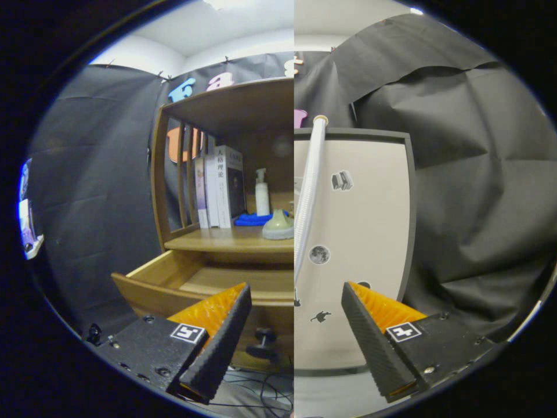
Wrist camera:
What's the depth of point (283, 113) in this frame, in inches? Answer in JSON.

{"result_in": 18.8}

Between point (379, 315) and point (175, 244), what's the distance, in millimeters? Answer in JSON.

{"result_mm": 409}

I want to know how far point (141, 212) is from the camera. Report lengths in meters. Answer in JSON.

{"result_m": 0.937}

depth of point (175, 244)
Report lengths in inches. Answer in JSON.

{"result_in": 14.4}

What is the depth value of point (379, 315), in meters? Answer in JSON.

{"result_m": 0.081}

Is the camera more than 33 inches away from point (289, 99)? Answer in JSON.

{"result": false}

